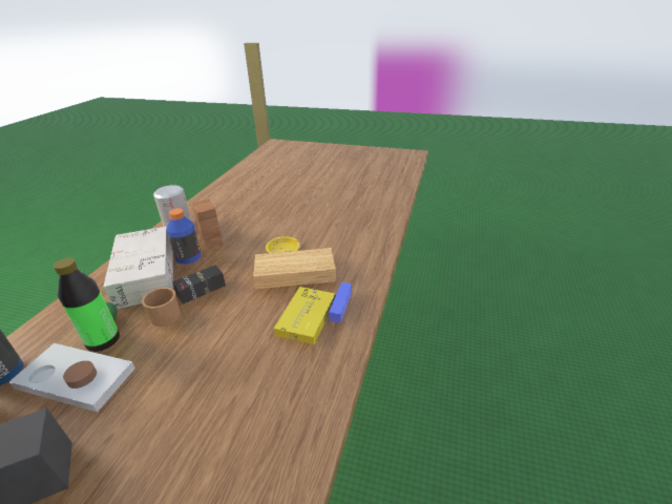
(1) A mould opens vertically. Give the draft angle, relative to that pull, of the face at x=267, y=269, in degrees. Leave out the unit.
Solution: 89
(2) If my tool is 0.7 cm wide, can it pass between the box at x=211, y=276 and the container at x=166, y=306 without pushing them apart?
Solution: Yes.
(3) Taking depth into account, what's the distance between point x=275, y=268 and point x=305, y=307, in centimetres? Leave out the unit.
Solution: 13.2
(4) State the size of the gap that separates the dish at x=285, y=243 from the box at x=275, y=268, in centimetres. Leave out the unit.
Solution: 1.6
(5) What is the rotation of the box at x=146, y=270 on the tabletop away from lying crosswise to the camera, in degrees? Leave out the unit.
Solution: 71
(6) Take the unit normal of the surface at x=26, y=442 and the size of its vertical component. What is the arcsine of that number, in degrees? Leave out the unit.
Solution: 90
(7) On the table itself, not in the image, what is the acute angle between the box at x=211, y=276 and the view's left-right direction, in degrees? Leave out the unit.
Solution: 38
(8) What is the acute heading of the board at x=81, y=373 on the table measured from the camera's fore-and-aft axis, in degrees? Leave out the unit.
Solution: 73
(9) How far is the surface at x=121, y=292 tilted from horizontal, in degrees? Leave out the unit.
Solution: 90
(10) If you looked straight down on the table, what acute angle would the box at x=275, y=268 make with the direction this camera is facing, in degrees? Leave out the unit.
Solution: 84
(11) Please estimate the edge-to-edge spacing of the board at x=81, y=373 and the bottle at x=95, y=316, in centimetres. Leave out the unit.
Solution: 1.2
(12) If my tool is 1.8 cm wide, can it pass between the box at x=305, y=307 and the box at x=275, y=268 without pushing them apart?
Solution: Yes.
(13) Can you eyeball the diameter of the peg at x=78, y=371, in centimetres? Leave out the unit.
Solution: 4.4
